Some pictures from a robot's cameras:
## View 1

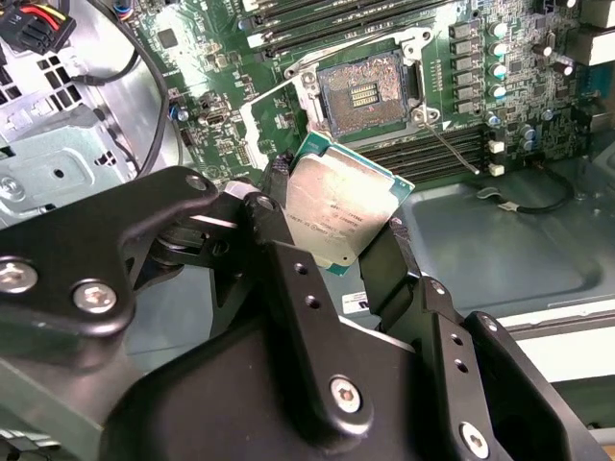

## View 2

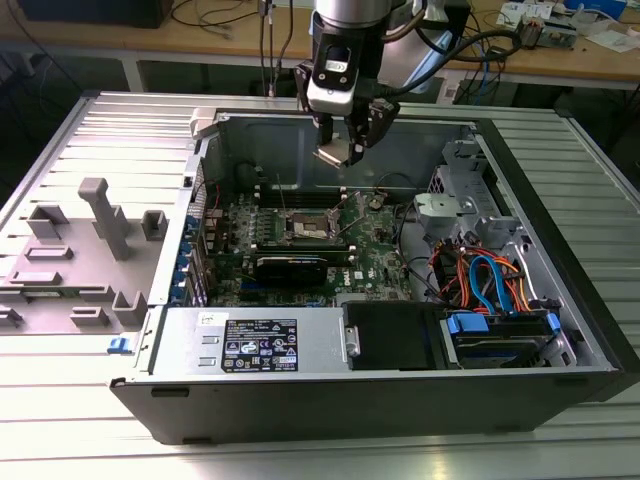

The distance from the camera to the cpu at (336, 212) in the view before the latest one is 14.8 cm.
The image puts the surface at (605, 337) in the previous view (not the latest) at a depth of 19.7 cm.
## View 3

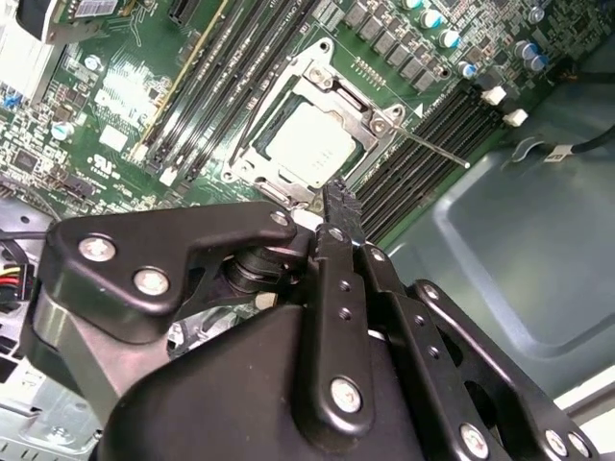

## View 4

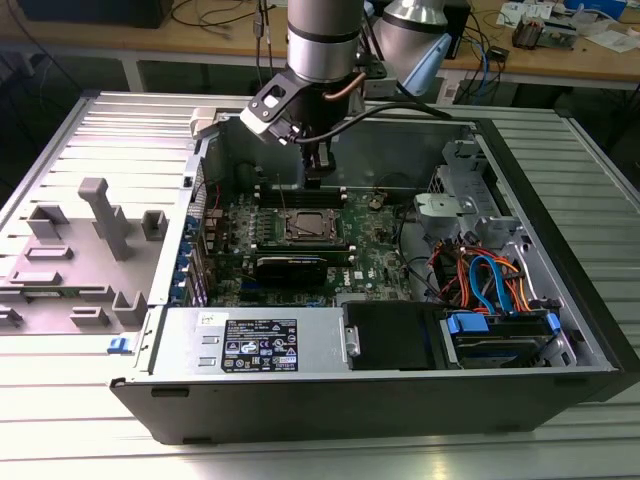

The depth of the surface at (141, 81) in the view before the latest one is 20.8 cm.
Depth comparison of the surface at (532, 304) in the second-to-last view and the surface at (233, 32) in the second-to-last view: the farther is the surface at (233, 32) in the second-to-last view.
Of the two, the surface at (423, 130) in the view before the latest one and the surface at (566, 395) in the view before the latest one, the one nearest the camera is the surface at (566, 395) in the view before the latest one.
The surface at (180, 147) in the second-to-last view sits 22.3 cm from the camera.
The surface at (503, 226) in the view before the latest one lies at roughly 20.5 cm from the camera.
